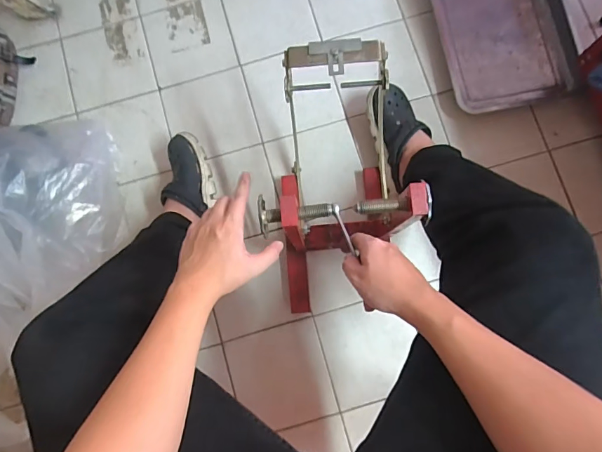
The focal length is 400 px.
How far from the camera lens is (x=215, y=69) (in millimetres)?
914

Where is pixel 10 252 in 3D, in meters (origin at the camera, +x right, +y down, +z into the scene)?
(-0.461, 0.042, 0.639)

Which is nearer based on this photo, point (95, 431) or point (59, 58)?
point (95, 431)

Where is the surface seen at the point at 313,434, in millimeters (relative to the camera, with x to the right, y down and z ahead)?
(26, 418, 805)

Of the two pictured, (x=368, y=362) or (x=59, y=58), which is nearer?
(x=368, y=362)

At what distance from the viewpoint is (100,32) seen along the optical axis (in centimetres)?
92.3

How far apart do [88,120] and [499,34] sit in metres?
0.92

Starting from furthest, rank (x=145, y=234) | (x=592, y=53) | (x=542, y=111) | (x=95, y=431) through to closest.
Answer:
(x=542, y=111) → (x=592, y=53) → (x=145, y=234) → (x=95, y=431)

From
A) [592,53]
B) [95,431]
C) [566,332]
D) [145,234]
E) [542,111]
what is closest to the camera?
[95,431]

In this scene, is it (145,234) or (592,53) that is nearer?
(145,234)

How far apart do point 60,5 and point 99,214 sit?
0.53m

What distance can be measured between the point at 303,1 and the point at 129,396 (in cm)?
88.9

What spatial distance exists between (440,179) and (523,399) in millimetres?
368

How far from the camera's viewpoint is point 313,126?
88.2 cm

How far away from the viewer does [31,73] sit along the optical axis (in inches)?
35.41

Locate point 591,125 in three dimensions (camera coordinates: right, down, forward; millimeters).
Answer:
(601, -207, 830)

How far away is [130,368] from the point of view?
1.173 ft

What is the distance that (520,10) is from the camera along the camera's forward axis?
2.862ft

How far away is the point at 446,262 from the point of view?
1.694 ft

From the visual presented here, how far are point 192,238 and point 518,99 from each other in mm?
760

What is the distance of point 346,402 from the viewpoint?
0.81 meters

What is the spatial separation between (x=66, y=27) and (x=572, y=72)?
3.669 feet

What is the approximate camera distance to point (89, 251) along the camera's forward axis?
29.84 inches
